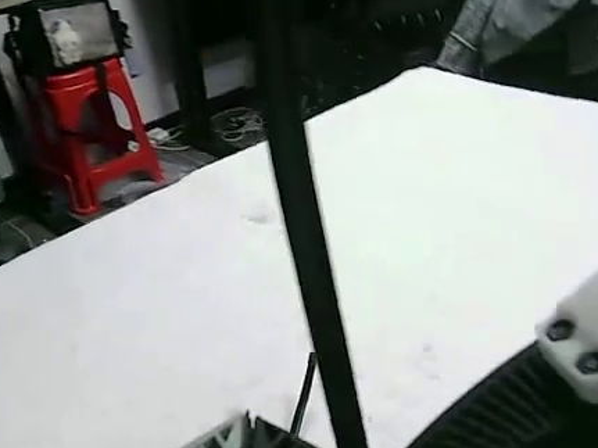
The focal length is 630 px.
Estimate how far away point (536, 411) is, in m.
0.13
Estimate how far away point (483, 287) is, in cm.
39.4
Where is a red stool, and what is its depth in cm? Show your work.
Location: (65, 92)
Endpoints: (65, 74), (106, 181)
Apparent size = √((106 - 65)² + (181 - 74)²) = 115 px
True size ≈ 28.0 cm
Depth = focal length · true size / apparent size = 630 · 28.0 / 115 = 153.4 cm
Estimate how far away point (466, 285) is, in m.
0.40
